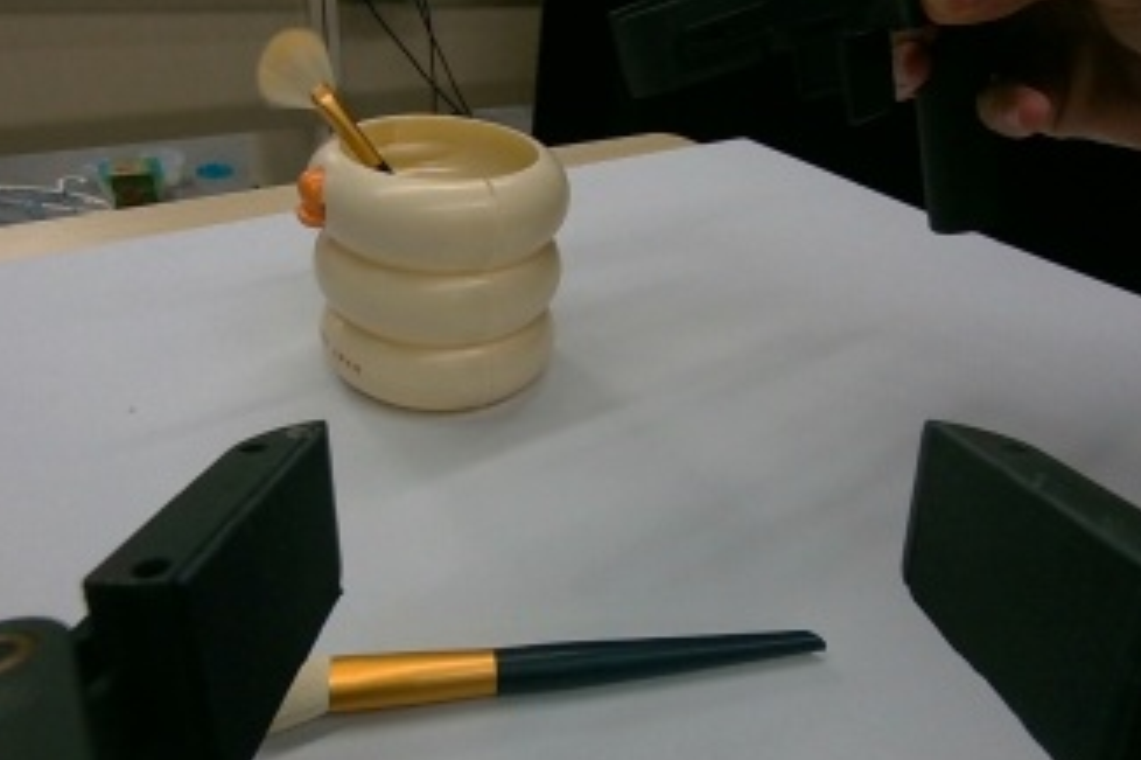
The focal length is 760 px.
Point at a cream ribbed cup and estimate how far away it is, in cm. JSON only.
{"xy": [435, 288], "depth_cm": 28.1}
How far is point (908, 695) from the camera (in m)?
0.232
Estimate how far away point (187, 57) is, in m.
1.402
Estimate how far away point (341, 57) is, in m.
1.563
